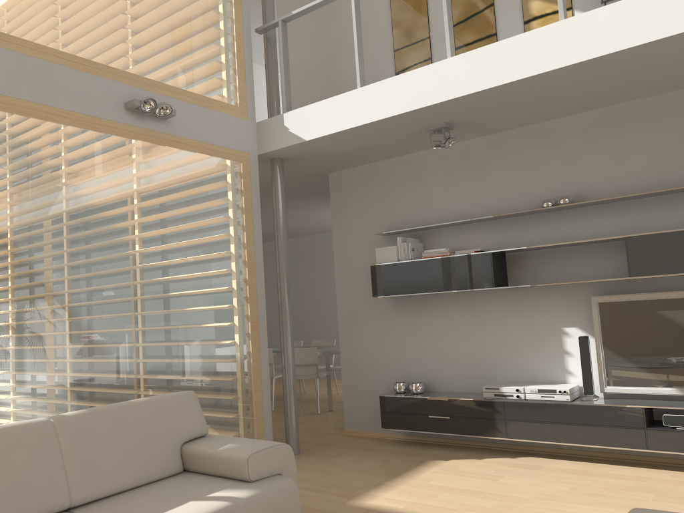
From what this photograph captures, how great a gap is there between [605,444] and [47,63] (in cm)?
464

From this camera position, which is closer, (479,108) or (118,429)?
(118,429)

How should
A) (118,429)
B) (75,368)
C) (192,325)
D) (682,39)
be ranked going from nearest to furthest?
(118,429) → (682,39) → (75,368) → (192,325)

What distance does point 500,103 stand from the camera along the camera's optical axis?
4.36 m

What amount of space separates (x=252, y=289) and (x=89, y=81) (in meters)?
2.06

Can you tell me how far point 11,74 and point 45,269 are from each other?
4.01 ft

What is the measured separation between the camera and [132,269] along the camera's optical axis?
4.21 m

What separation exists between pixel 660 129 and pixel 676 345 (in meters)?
1.59

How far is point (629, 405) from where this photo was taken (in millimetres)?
4192

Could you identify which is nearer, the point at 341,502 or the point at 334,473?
the point at 341,502

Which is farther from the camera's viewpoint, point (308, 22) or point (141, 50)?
point (308, 22)

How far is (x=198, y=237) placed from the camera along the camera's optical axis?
15.4 ft

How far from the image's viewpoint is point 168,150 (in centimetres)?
456

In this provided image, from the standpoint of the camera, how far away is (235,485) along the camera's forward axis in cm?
296

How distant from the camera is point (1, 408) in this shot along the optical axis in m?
3.42

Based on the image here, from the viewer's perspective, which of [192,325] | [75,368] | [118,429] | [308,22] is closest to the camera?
[118,429]

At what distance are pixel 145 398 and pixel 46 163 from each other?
1.67m

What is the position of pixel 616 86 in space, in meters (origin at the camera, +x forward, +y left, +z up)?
(4.16, -1.93, 1.20)

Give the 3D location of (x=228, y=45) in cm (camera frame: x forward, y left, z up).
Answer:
(520, 100, 185)

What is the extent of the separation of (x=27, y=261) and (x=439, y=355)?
11.3ft

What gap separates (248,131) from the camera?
528 centimetres

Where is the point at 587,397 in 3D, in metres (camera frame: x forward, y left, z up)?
(4.52, -1.87, -1.07)

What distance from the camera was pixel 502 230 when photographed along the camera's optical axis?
5092 millimetres
